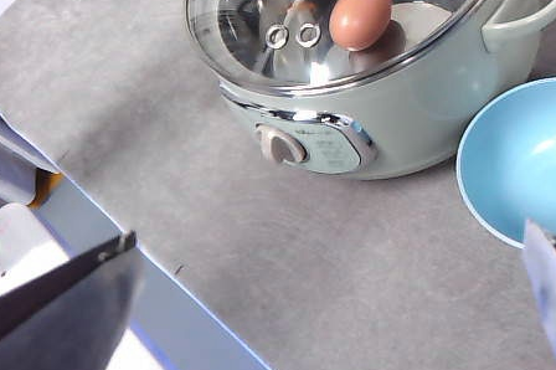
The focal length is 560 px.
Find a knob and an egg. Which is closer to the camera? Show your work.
Knob: at (281, 147), depth: about 37.8 cm
Egg: at (363, 9), depth: about 41.7 cm
Comparison: 37.8 < 41.7
Closer: knob
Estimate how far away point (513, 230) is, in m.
0.364
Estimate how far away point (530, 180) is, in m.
0.386
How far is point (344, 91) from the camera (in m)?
0.327
